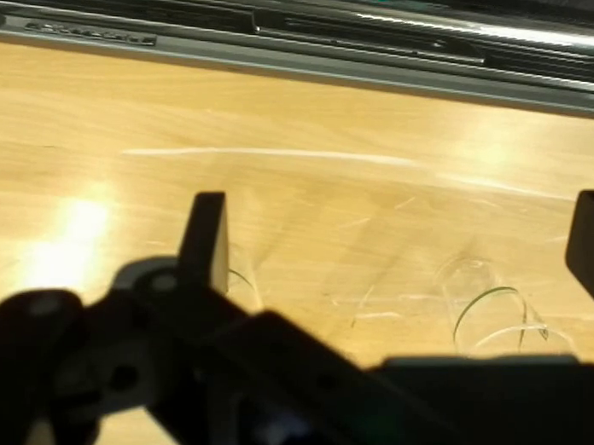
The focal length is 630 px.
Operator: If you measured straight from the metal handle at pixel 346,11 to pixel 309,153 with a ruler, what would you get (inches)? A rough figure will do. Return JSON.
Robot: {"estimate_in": 4}
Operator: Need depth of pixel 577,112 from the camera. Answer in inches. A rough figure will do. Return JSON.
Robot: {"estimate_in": 19}
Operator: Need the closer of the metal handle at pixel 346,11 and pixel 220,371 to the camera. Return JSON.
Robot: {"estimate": "pixel 220,371"}
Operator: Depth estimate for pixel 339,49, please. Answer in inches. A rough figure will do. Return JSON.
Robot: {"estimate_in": 18}
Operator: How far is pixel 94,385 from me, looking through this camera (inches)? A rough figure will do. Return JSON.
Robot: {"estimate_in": 4}
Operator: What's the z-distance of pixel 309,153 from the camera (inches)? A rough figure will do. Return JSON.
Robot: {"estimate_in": 19}
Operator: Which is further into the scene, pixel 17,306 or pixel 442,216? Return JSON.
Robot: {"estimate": "pixel 442,216"}
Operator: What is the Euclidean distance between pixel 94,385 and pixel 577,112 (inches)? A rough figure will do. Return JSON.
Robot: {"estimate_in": 18}
